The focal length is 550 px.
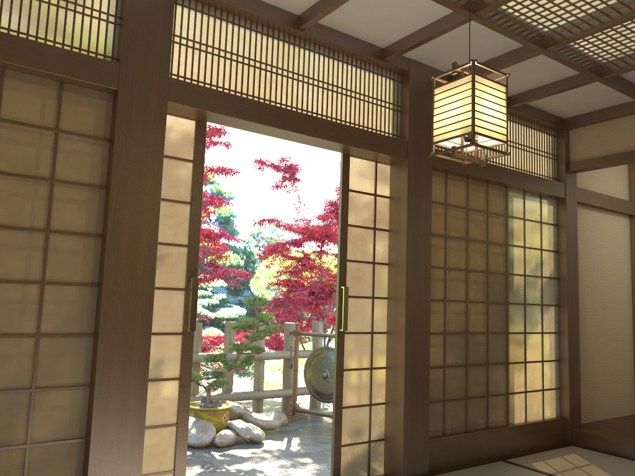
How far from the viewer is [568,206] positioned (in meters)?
5.16

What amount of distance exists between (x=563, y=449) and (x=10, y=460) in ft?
13.8

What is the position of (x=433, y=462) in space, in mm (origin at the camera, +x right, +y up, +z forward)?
(838, -1620, 3963)

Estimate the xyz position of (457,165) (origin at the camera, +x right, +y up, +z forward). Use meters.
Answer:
(1.10, 0.57, 4.29)

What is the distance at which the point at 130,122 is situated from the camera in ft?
9.29

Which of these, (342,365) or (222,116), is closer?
(222,116)

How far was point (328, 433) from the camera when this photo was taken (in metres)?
5.42

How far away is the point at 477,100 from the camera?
2185 millimetres

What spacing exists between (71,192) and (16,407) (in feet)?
3.41

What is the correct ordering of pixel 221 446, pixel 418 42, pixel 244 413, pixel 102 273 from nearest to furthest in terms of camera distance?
pixel 102 273 < pixel 418 42 < pixel 221 446 < pixel 244 413

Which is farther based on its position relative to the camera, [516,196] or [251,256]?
[251,256]

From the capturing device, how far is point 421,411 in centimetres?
387

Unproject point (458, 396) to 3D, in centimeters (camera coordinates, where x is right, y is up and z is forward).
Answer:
(109, -122, 423)

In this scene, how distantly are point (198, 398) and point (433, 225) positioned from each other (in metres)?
3.15

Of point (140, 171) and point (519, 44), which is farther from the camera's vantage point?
point (519, 44)

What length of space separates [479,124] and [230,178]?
27.2ft

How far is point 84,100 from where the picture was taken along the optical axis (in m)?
2.80

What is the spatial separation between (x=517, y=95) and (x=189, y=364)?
346cm

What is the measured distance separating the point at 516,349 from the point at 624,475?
1.17 m

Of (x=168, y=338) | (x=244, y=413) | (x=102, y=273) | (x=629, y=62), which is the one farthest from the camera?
(x=244, y=413)

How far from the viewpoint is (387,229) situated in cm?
408

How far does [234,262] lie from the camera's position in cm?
1002

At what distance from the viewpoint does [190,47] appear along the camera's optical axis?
315 centimetres
